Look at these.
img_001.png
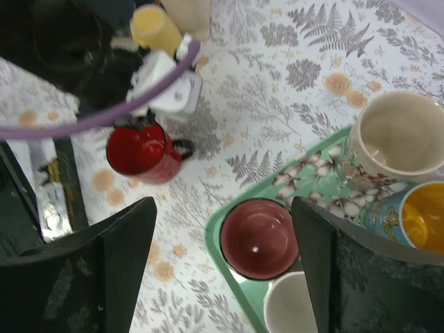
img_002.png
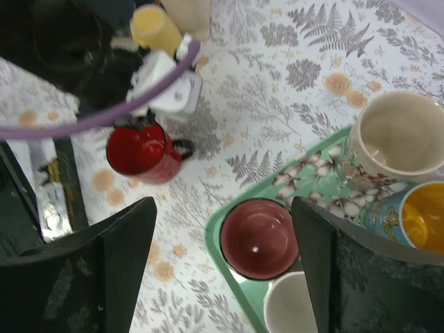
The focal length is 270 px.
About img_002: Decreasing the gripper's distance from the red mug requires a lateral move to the left.
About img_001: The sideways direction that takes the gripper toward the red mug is left.
